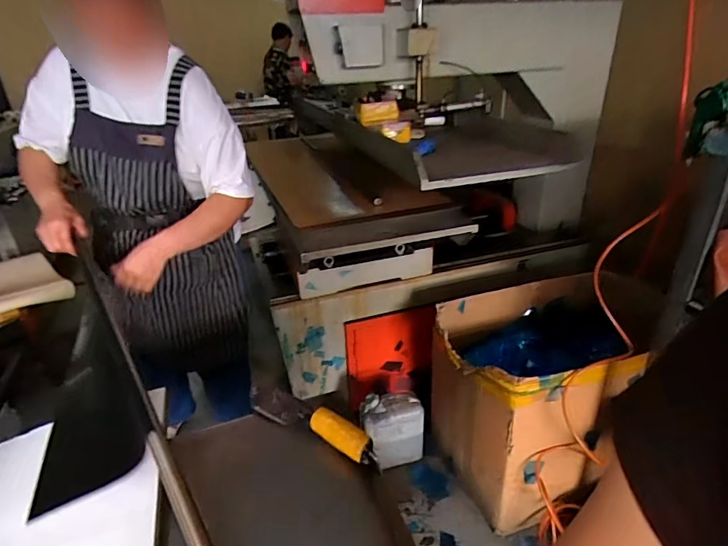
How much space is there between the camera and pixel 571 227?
97.47 inches

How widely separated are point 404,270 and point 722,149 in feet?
3.108

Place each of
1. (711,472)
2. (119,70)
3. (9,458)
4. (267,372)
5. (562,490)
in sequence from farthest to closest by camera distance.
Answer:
(267,372) → (562,490) → (119,70) → (9,458) → (711,472)

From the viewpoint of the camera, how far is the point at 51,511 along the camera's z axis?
558 millimetres

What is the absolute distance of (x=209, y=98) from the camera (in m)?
0.991

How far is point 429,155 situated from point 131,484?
1416 millimetres

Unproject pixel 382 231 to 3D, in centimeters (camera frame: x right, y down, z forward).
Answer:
(5.0, -11.1, 122.0)

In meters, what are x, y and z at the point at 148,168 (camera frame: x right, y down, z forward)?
(-0.474, -0.231, 0.997)

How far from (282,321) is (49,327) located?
4.115 ft

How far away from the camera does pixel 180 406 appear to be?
172.3 centimetres

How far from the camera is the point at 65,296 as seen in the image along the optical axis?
6.484 ft

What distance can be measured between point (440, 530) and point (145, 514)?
1.054 m

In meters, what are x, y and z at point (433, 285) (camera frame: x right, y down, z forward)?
(0.257, 0.048, 1.681)

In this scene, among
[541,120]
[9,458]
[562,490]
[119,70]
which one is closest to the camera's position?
[9,458]

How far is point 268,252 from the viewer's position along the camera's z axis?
6.179 feet

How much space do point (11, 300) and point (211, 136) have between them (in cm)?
144.1

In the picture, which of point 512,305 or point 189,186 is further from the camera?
point 512,305

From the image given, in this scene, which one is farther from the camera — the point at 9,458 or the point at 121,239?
the point at 121,239

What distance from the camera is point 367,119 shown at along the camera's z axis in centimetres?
167.7

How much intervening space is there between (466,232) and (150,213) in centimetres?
80.9

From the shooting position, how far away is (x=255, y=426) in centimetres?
67.5

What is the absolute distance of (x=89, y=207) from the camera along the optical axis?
111.2 centimetres

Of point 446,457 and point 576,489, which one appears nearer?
point 576,489
